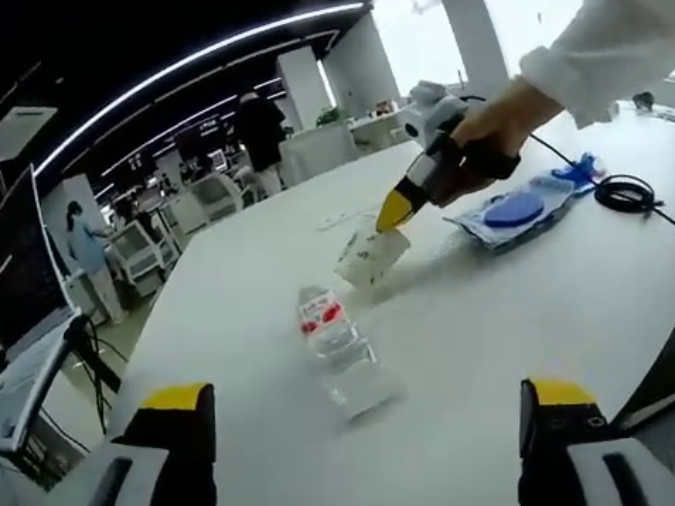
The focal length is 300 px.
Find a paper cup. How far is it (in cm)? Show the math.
Location: (368, 256)
Opposite edges: (349, 281), (389, 230)
Apparent size = sqrt((389 - 349)^2 + (281 - 230)^2) = 65 px
True size: about 7.8 cm
Distance = focal length * true size / apparent size = 300 * 7.8 / 65 = 36.0 cm
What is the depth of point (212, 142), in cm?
304.6
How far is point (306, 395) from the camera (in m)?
0.259
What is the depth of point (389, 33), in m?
3.717
